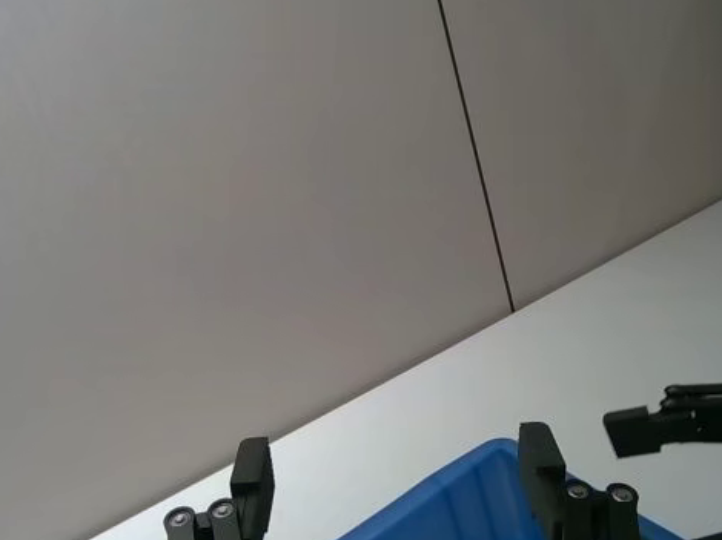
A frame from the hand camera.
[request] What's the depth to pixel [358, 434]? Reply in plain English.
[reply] The camera is separated from pixel [358, 434] by 53.0 cm.
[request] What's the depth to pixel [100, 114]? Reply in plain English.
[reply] The camera is separated from pixel [100, 114] by 45.1 cm.
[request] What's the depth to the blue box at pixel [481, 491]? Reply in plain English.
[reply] The camera is separated from the blue box at pixel [481, 491] by 36.0 cm.
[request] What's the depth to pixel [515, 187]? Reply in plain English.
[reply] The camera is separated from pixel [515, 187] by 63.1 cm.
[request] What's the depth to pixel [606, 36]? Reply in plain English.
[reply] The camera is separated from pixel [606, 36] by 63.2 cm.
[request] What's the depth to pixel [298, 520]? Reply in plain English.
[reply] The camera is separated from pixel [298, 520] by 45.5 cm.
